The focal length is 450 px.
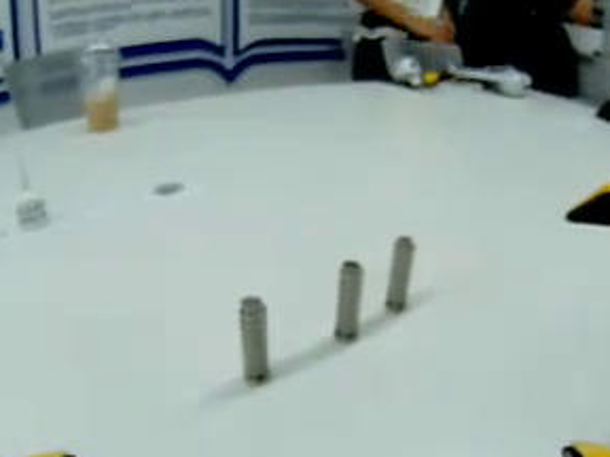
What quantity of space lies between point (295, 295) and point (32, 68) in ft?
5.061

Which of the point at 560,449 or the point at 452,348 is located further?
the point at 452,348

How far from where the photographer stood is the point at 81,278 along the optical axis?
358 mm

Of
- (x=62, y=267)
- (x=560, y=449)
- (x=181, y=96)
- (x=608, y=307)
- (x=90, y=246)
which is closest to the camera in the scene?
(x=560, y=449)

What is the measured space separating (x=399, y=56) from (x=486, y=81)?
0.340 metres

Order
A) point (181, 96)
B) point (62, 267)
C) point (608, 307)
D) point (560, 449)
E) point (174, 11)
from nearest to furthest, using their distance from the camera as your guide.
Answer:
point (560, 449)
point (608, 307)
point (62, 267)
point (174, 11)
point (181, 96)

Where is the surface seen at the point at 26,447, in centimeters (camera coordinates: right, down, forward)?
(-16.1, 12.4, 19.9)

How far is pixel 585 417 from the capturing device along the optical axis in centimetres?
22.3

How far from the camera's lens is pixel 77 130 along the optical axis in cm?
84.7

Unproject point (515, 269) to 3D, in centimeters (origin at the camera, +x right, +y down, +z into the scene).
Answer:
(19.5, 3.7, 38.3)

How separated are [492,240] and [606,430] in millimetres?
251

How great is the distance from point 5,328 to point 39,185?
33.6cm

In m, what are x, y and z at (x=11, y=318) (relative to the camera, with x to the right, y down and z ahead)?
(-0.237, 0.070, 0.302)

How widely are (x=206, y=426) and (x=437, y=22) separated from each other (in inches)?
67.65

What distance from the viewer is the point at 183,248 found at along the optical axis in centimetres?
40.8

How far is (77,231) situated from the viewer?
0.436 metres

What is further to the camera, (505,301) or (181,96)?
(181,96)

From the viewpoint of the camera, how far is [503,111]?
3.617ft

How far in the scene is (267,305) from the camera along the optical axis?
0.334 meters

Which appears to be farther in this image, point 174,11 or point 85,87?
point 174,11

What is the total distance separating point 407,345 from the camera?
293mm

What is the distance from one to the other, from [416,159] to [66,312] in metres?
0.528

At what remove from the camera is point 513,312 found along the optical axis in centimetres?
32.6
